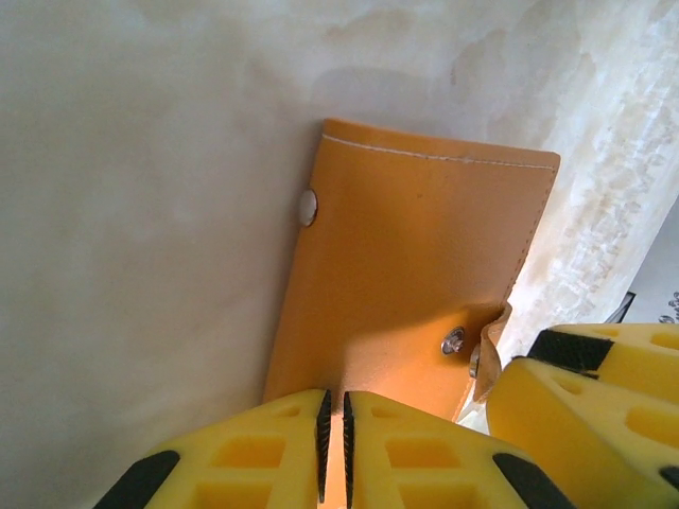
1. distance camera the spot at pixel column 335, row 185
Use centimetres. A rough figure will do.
7
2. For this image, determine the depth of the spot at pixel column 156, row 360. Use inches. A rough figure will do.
3
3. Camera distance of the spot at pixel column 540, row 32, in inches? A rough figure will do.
4
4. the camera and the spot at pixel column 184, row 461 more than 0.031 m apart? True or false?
True.
